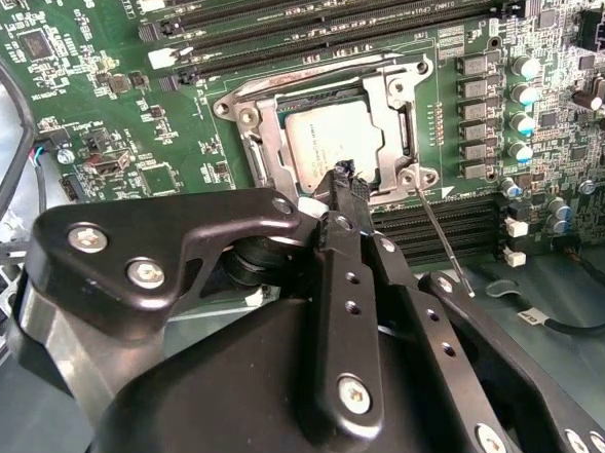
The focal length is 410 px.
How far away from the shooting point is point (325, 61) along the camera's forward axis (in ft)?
0.59

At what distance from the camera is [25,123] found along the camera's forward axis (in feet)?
0.61

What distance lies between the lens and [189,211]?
0.09m

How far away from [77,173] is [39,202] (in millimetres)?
38

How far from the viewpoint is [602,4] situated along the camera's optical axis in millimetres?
164

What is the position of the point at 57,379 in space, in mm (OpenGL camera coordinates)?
(-44, -28, -74)

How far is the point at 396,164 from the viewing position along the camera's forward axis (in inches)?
7.98

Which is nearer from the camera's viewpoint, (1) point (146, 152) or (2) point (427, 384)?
(2) point (427, 384)

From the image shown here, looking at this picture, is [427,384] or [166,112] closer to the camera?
[427,384]

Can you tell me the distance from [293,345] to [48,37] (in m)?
0.18

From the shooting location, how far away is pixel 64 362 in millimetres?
70

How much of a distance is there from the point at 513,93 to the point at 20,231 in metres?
0.29

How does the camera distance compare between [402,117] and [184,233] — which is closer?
[184,233]

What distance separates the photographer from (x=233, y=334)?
0.248 feet

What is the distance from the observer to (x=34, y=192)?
23.8 centimetres

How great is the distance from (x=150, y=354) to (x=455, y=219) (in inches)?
7.48

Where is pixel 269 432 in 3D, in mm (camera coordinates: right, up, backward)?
(-5, -31, -62)

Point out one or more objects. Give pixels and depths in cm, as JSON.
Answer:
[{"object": "cpu", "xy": [338, 140], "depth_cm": 19.2}]
